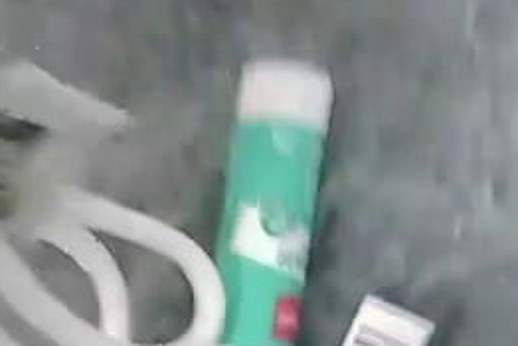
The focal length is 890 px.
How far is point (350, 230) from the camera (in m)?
0.195
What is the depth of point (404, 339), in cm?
18.0
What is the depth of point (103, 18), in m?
0.205
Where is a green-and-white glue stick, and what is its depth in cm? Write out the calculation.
Position in the image: (285, 95)
Edge pixels: (214, 250), (304, 263)
Size in the image = √((304 − 214)² + (263 − 250)²) = 91 px
Actual size ≈ 1.9 cm
Depth = focal length × actual size / size in the image = 890 × 1.9 / 91 = 18.6 cm
